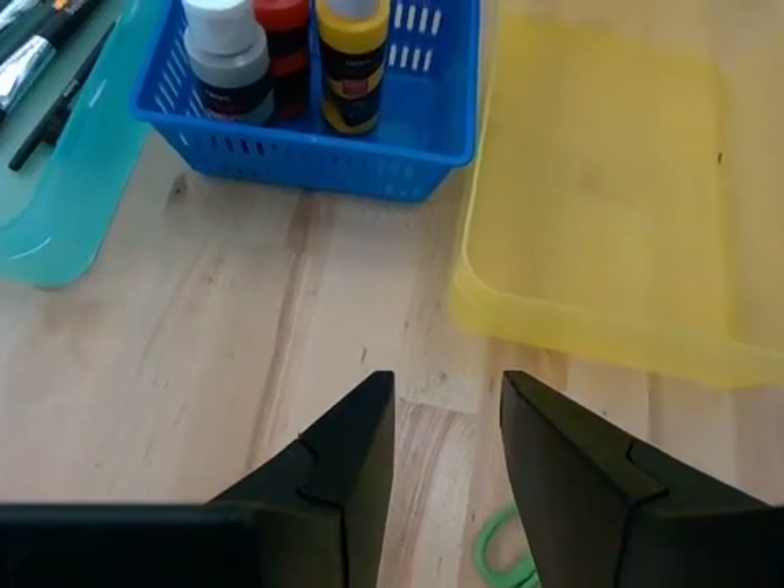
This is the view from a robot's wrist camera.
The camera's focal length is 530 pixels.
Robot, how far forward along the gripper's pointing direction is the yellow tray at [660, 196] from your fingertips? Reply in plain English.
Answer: About 8.9 inches along the axis.
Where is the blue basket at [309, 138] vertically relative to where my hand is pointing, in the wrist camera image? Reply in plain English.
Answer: 1.7 inches up.
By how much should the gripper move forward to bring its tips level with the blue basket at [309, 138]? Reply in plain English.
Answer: Still 5.7 inches.
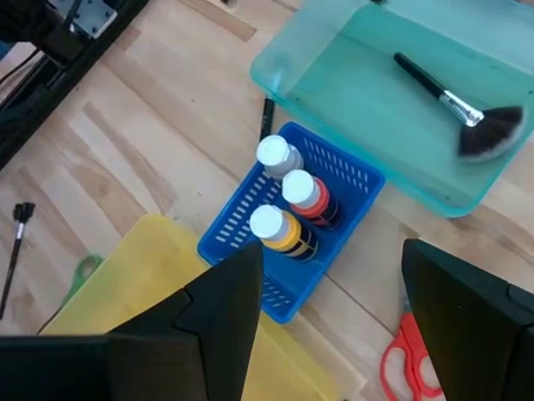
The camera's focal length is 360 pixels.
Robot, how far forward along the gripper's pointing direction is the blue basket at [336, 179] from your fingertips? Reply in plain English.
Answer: About 10.3 inches along the axis.
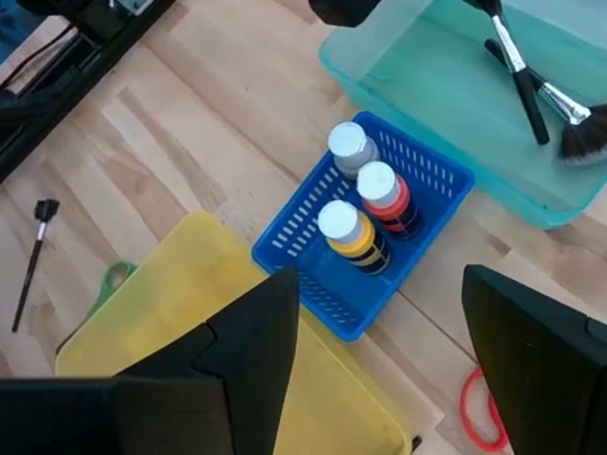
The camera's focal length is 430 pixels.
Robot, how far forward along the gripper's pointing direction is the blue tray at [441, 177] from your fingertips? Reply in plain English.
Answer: About 9.2 inches along the axis.
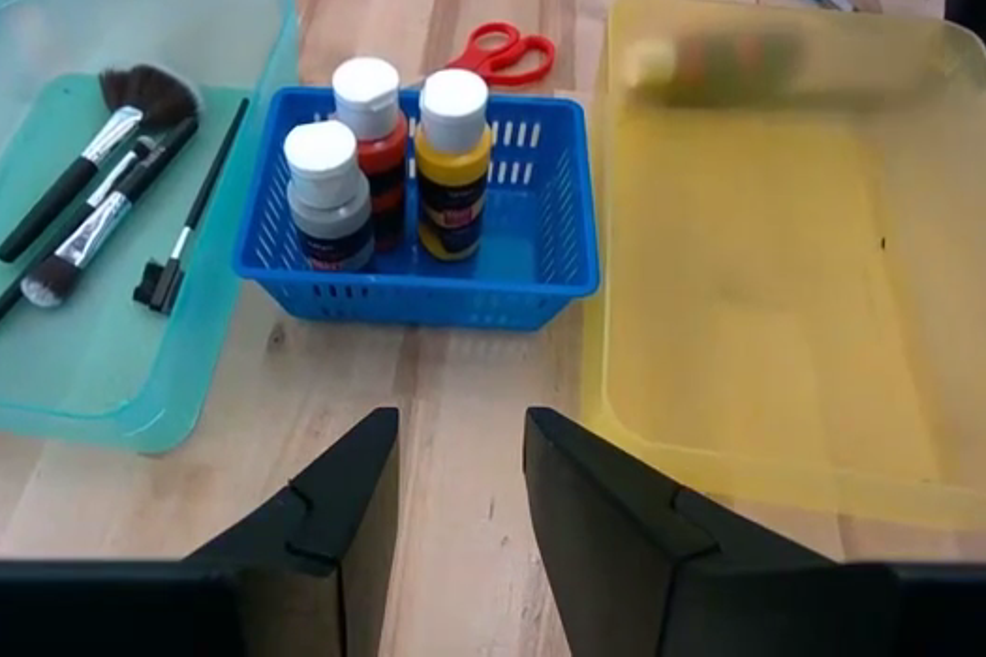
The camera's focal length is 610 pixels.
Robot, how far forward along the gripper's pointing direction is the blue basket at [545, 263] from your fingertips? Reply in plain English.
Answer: About 8.1 inches along the axis.
